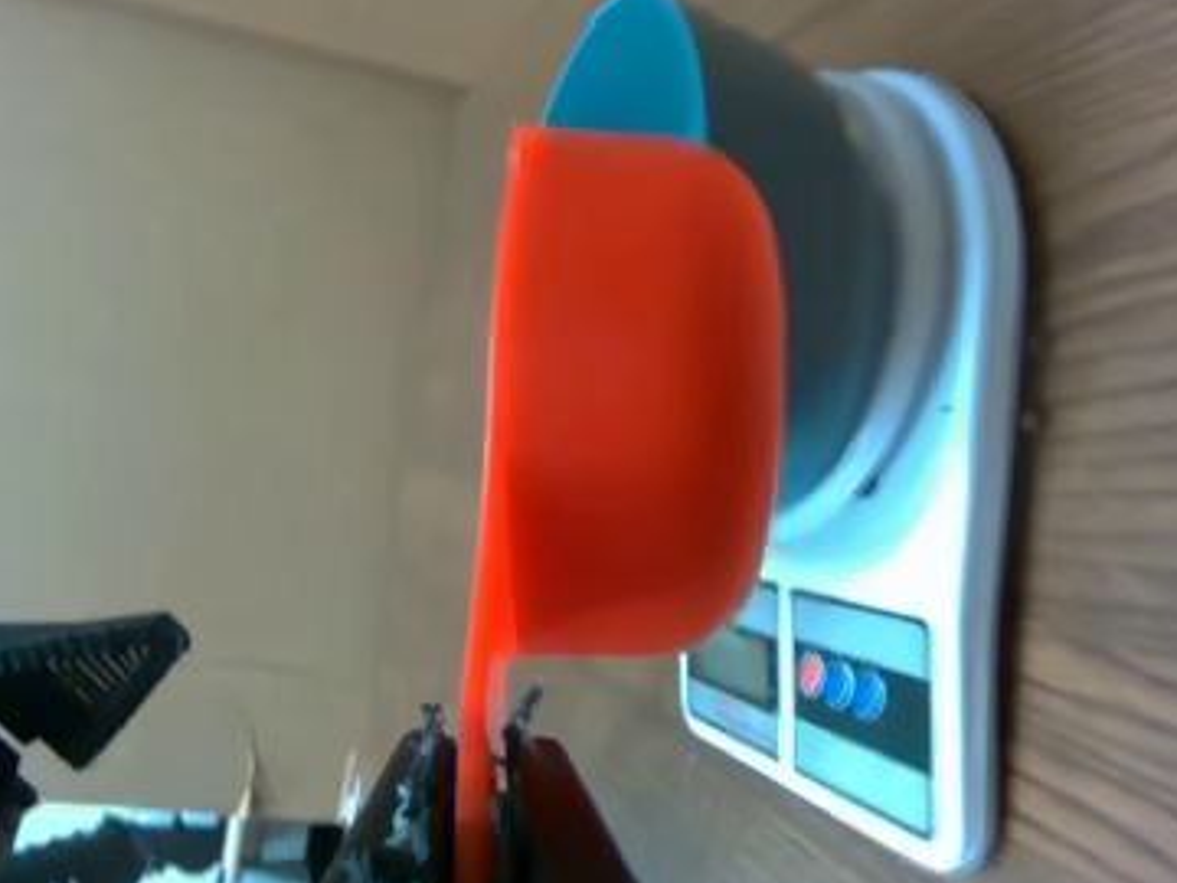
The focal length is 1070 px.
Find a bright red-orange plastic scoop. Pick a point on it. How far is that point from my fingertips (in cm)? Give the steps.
Where the fingertips would meet: pixel (506, 786), depth ≈ 9.5 cm
Bright red-orange plastic scoop: pixel (635, 364), depth ≈ 10.0 cm
Ahead = object depth − fingertip depth = 10.0 − 9.5 = 0.5 cm
Right of the fingertips ≈ 1.2 cm
Down from the fingertips ≈ -3.8 cm
Distance = √(ahead² + right² + down²) = √(0.5² + 1.2² + (-3.8)²) = 4.0 cm
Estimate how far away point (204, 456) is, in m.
1.057
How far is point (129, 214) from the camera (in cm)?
102.6
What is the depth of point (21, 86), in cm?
99.2
